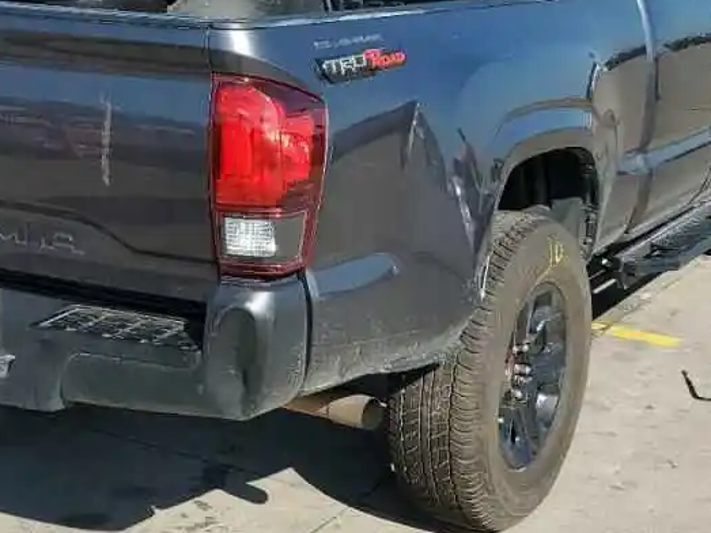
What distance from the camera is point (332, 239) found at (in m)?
3.15

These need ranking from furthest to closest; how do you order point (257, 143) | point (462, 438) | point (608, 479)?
point (608, 479) > point (462, 438) > point (257, 143)

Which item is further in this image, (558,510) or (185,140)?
(558,510)

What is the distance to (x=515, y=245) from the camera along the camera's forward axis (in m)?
3.85

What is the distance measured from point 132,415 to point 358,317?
5.99ft

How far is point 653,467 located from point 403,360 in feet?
5.10

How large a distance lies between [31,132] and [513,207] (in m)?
1.65

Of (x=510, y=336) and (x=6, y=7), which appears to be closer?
(x=6, y=7)

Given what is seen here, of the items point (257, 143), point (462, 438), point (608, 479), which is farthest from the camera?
point (608, 479)

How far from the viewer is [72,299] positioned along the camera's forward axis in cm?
331

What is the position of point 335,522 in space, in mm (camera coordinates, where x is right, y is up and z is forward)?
(-62, -752, 4196)

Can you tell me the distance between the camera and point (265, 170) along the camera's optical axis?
9.75 feet

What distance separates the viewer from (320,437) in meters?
4.82

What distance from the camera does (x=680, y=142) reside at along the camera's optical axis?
520 centimetres

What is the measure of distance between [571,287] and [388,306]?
103 cm

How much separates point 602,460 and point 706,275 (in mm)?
2648

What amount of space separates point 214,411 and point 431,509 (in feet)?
3.67

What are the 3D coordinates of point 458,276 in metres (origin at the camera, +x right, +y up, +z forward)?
(0.26, -0.02, 3.57)

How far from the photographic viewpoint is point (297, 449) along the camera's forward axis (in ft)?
15.4

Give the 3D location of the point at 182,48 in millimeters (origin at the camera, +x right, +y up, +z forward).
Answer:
(-365, 461, 2969)

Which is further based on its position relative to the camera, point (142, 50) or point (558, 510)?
point (558, 510)

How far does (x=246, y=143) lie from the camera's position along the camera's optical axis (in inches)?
116

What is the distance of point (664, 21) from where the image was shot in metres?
4.90
